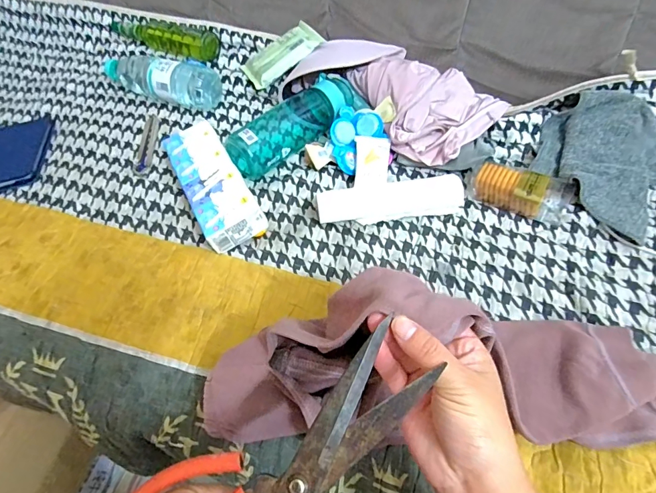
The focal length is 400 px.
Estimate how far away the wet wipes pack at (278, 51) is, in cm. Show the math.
Edges: (249, 79), (313, 29)
Real size ≈ 13.5 cm
Apparent size = √((313 - 249)² + (79 - 29)²) = 81 px
Depth = focal length · real size / apparent size = 400 · 13.5 / 81 = 66.7 cm
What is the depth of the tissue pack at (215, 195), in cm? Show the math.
Edges: (187, 128), (243, 243)
Real size ≈ 17.2 cm
Apparent size = √((243 - 187)² + (243 - 128)²) = 128 px
Depth = focal length · real size / apparent size = 400 · 17.2 / 128 = 53.8 cm
